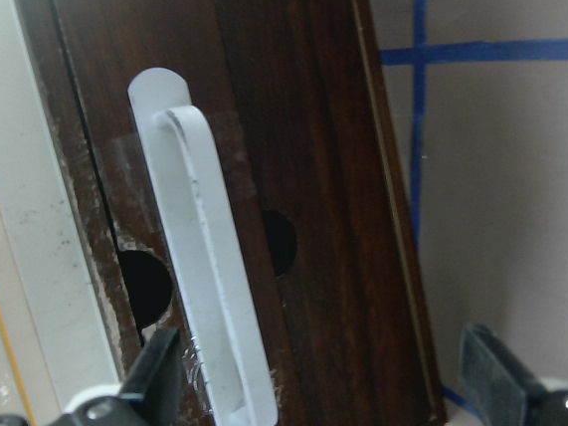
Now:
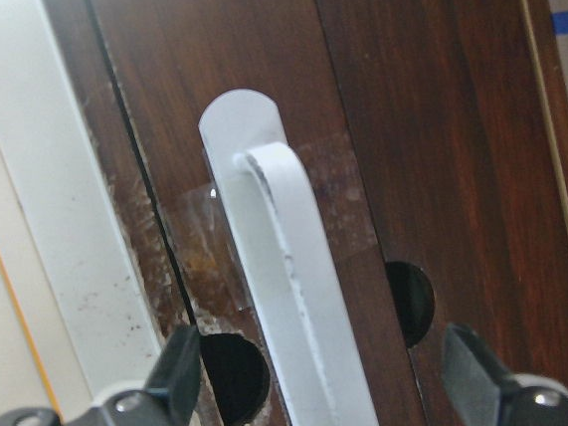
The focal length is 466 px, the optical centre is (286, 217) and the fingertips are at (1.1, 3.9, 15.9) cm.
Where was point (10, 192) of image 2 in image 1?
out of view
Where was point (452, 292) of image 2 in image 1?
[310, 238]
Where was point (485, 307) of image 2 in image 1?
[333, 251]
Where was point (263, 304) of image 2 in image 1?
[170, 228]
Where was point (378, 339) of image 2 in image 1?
[256, 267]
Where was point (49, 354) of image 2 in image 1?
out of view
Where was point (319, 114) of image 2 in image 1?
[217, 95]
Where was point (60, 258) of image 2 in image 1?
[7, 180]
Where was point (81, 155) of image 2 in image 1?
[30, 101]
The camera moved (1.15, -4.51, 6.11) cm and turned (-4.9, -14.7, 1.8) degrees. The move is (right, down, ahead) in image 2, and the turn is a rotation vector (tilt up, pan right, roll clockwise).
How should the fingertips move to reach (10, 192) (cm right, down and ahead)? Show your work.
In image 1: out of view, so can't triangulate
Depth: about 15.4 cm
Right of the camera = (x - centre x) * depth / focal length = (10 - 286) * 15.4 / 466 = -9.1 cm
Down from the camera = (y - centre y) * depth / focal length = (192 - 217) * 15.4 / 466 = -0.8 cm
Offset = (right, down, depth) - fingertips = (-9.1, -0.8, 15.4) - (1.1, 3.9, 15.9) = (-10.2, -4.7, -0.5) cm
Between the fingers? no
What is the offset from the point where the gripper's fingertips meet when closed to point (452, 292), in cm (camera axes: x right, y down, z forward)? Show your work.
In image 1: (310, 238)
Lens distortion: small
Corrected for the turn = (310, 238) rotated by (4.9, 14.7, -1.8) degrees = (434, 195)
Disparity in y = 195 - 292 = -97 px
Pixels from centre = 195 - 217 = -22 px
Depth = (focal length * move down - pixels from centre * move ahead) / disparity = (466 * (-4.51) - (-22) * 6.11) / (-97) = (-2101.66 - (-134.42)) / (-97) = -1967.24 / (-97) = 20.3 cm
Right of the camera = (x - centre x) * depth / focal length = (452 - 286) * 20.3 / 466 = 7.2 cm
Down from the camera = (y - centre y) * depth / focal length = (292 - 217) * 20.3 / 466 = 3.3 cm
Offset = (right, down, depth) - fingertips = (7.2, 3.3, 20.3) - (1.1, 3.9, 15.9) = (6.1, -0.6, 4.4) cm
Between the fingers? no
